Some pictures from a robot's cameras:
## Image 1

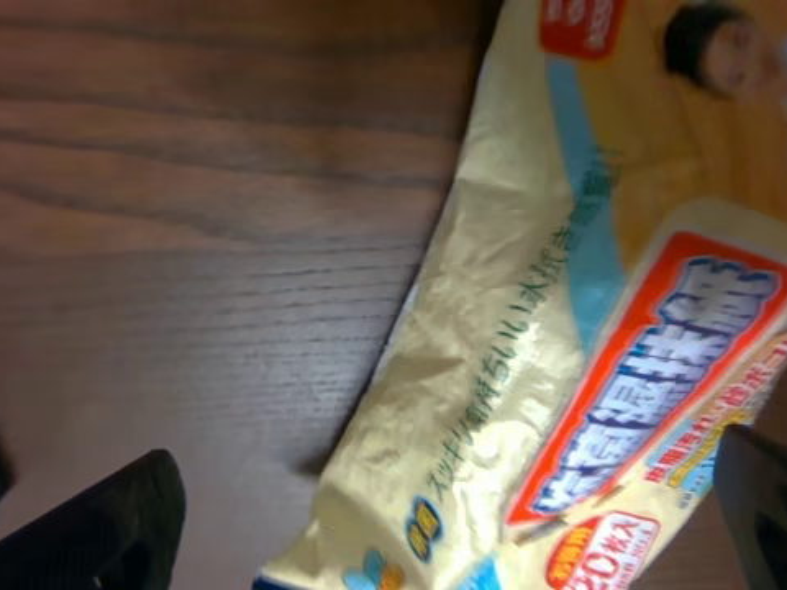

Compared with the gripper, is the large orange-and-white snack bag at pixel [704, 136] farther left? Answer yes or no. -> No.
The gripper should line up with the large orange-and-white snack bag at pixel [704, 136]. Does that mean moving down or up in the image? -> Up.
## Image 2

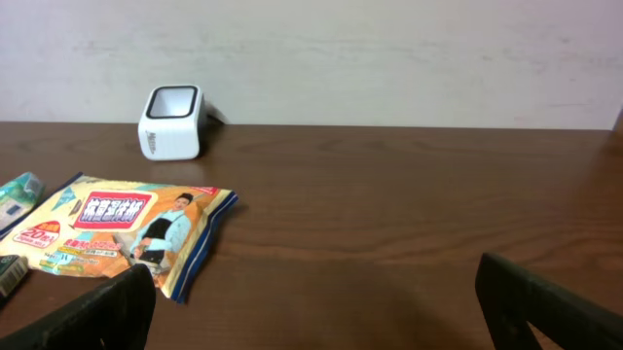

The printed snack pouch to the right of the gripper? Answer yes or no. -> No.
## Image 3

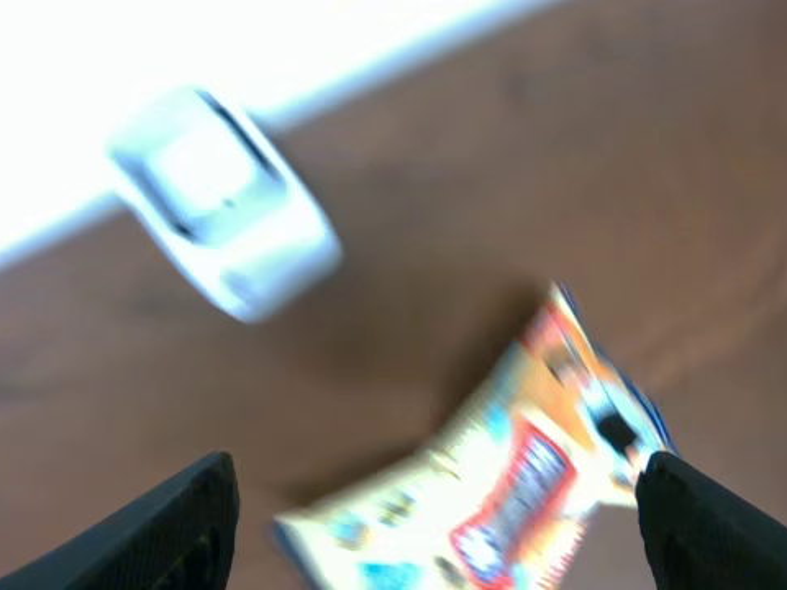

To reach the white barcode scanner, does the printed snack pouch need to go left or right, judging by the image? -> Left.
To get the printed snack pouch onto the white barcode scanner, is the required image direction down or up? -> Up.
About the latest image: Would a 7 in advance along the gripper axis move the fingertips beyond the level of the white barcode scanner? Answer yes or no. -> No.
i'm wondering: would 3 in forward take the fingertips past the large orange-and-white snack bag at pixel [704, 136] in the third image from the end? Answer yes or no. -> Yes.
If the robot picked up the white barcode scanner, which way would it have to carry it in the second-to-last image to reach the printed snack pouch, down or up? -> Down.
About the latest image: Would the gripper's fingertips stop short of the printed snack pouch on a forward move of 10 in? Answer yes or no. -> No.
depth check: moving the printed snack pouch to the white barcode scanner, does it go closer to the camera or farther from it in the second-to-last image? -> Farther.
